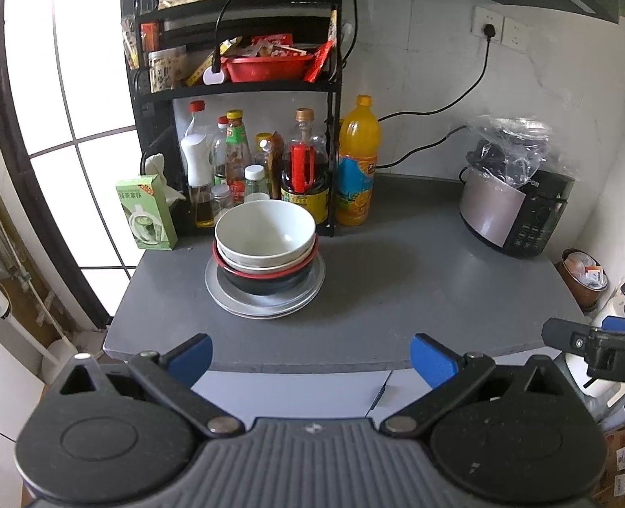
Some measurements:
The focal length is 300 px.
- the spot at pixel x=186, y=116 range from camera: 66.0 centimetres.
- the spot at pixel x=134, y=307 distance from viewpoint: 49.7 centimetres.
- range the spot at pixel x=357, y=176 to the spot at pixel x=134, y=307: 51.4 centimetres.
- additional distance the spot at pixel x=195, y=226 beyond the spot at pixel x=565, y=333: 52.2 centimetres.
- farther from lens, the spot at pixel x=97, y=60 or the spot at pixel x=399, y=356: The spot at pixel x=97, y=60.
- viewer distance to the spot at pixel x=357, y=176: 60.7 centimetres.
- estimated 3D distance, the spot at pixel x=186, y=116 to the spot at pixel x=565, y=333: 81.0 centimetres.
